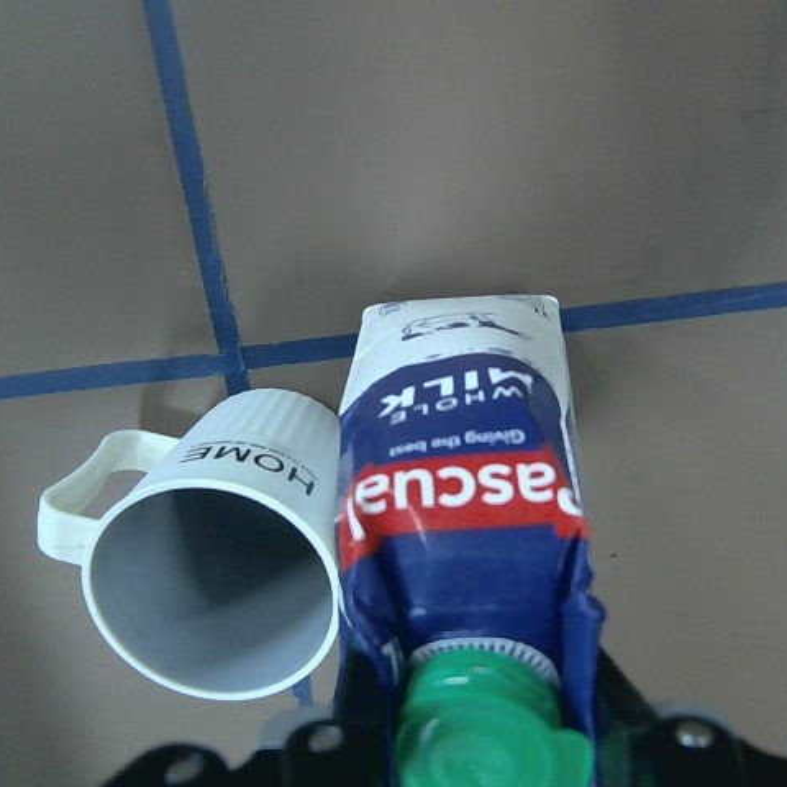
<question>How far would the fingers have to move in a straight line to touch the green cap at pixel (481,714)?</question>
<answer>3.6 cm</answer>
